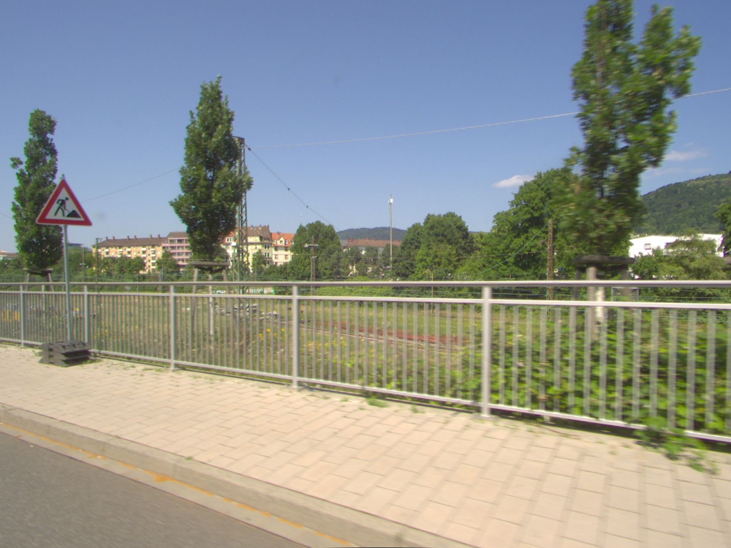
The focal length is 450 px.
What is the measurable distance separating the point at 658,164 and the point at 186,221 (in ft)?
25.7

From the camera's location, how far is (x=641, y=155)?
458cm

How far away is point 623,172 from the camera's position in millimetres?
4779

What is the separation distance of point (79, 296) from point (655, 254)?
78327 mm

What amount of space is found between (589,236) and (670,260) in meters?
78.2

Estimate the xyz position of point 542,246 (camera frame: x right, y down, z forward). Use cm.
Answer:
(3012, -450, 7562)

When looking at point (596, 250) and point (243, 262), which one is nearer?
point (596, 250)

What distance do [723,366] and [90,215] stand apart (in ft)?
29.7

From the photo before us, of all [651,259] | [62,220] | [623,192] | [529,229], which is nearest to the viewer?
[623,192]

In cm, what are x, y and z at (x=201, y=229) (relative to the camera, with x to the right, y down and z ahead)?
(-314, -82, 872)

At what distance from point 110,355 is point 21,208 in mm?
6912

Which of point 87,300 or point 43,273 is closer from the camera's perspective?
point 87,300

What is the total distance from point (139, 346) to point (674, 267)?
75.5 meters

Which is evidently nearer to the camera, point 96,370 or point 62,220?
point 96,370

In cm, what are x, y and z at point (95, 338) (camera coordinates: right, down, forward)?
(-501, 115, 845)

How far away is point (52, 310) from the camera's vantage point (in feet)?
29.1

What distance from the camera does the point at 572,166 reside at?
549 centimetres

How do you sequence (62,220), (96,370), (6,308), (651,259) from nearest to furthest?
1. (96,370)
2. (62,220)
3. (6,308)
4. (651,259)

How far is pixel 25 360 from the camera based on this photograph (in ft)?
25.9

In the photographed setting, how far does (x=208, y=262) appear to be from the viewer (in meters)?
8.96

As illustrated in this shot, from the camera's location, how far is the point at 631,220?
4.89 m

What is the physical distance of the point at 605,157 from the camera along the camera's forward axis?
4.87 m

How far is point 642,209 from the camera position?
5.00 metres
